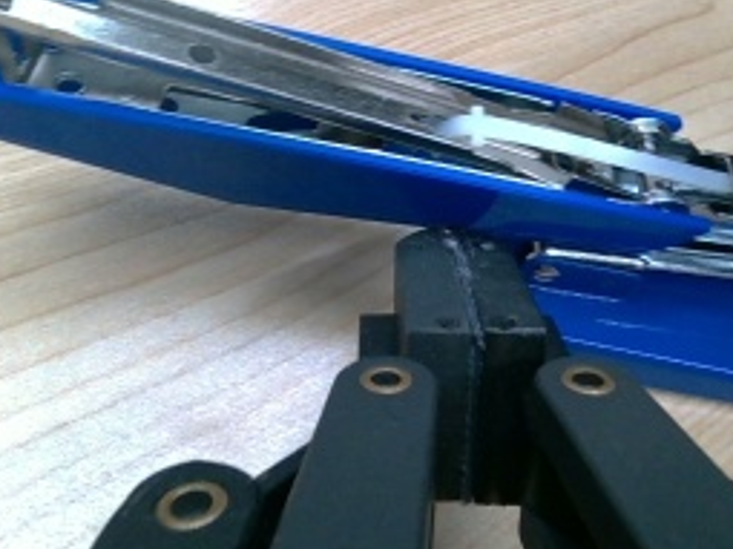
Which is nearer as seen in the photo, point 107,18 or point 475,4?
point 107,18

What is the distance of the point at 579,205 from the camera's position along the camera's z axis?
3.66 inches

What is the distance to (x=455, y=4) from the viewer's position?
6.64 inches

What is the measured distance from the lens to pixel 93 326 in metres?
0.106

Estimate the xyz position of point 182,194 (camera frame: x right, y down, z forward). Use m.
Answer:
(-0.036, -0.016, 0.122)

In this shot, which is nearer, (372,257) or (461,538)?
(461,538)

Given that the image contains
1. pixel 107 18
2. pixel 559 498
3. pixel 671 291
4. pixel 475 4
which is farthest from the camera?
pixel 475 4

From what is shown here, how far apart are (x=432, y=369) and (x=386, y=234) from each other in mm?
66

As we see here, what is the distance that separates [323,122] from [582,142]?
43mm

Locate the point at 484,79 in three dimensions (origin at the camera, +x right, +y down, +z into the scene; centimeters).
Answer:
(1.8, -3.0, 9.6)

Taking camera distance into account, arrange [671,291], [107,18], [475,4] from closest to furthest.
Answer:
1. [107,18]
2. [671,291]
3. [475,4]

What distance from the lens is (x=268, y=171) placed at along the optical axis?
0.088 metres

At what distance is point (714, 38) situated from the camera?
18.2 cm

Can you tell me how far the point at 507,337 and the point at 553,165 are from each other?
4.3 cm

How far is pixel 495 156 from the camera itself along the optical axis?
0.292 feet

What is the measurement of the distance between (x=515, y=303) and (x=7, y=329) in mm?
83

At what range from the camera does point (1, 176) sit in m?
0.118

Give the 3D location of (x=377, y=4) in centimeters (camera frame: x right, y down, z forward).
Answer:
(0.3, -7.1, 16.3)

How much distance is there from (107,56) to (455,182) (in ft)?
0.163

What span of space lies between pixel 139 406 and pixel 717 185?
0.102m

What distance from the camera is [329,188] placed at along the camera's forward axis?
0.301ft

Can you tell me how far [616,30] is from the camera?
0.175 m

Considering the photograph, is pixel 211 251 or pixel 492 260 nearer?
pixel 492 260
